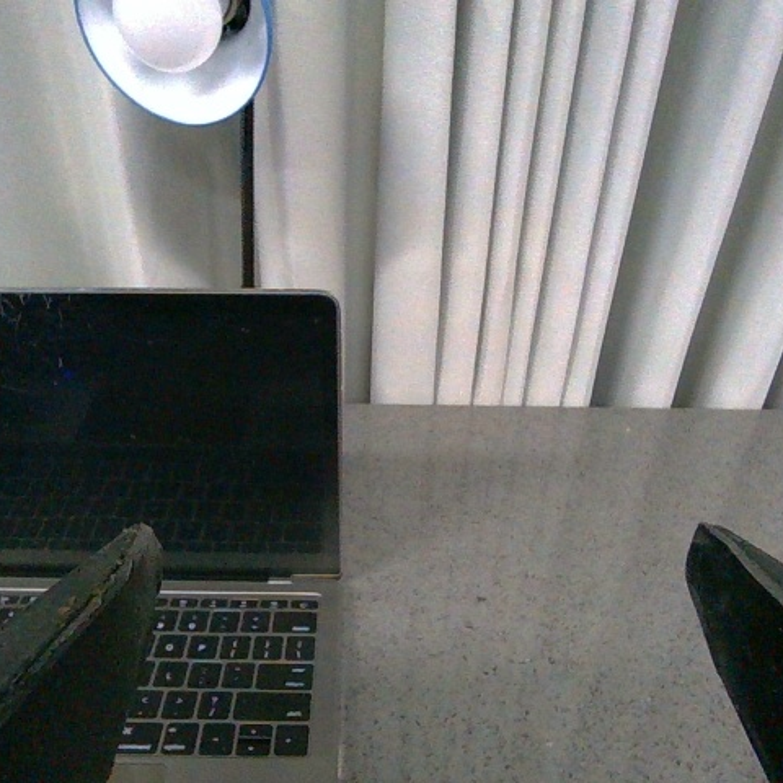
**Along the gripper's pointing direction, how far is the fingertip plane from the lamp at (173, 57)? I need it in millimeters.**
330 mm.

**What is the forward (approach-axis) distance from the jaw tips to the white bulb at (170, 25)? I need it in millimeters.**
329 mm.

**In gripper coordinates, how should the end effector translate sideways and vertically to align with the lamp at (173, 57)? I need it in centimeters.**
Left: 11.2 cm / up: 5.5 cm.

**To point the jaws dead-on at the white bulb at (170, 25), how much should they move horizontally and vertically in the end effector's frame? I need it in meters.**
Left: 0.111 m / up: 0.071 m.

